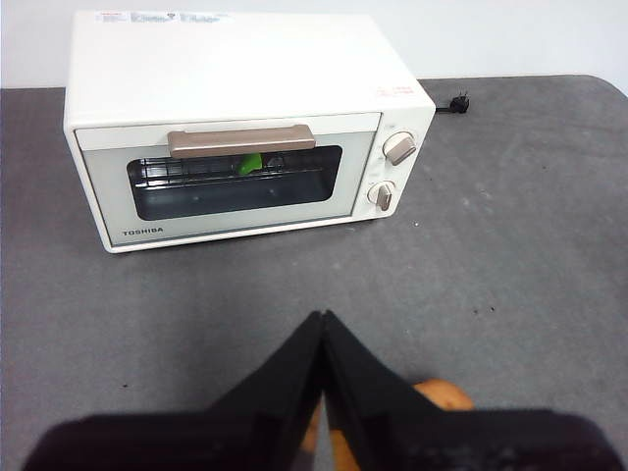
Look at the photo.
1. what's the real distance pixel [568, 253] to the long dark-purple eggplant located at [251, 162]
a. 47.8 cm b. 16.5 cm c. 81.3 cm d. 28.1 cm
a
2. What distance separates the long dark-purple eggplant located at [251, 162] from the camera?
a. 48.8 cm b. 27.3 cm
a
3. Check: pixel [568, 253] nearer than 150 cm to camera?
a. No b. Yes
b
